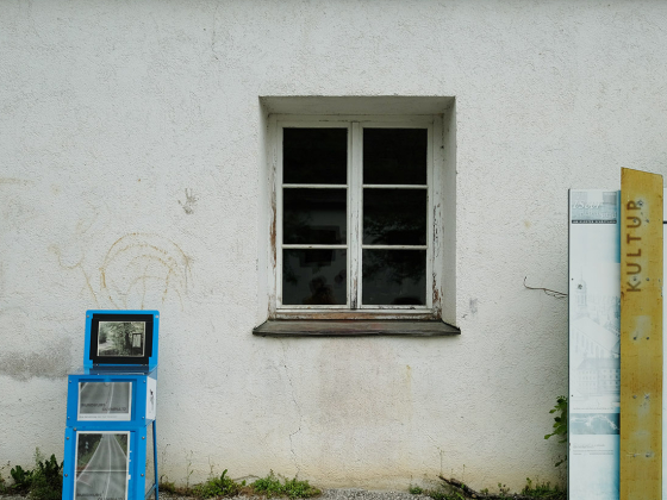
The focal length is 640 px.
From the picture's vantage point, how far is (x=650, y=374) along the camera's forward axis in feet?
12.1

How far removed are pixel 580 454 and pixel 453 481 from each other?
0.92 m

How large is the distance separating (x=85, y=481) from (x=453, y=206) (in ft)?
9.59

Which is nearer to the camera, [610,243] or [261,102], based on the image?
[610,243]

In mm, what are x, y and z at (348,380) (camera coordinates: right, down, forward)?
(102, 891, 4359)

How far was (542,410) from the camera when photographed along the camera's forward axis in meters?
4.31

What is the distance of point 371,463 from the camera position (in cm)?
433

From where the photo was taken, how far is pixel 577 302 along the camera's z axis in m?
3.80

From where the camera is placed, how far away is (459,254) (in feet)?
14.3

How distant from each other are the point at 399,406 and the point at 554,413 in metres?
1.06

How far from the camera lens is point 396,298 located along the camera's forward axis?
4753 millimetres

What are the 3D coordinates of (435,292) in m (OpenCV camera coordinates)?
(0.75, 0.31, 4.72)

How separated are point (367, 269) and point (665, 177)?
2141 millimetres

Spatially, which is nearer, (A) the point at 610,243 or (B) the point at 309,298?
(A) the point at 610,243

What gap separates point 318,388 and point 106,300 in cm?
157

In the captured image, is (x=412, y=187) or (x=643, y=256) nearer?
(x=643, y=256)

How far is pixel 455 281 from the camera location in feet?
14.4

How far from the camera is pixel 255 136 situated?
14.5 ft

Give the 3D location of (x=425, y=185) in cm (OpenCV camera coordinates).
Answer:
(68, -48, 477)

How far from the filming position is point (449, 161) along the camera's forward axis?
4.61 metres

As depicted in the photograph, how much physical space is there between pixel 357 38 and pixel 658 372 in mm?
2856
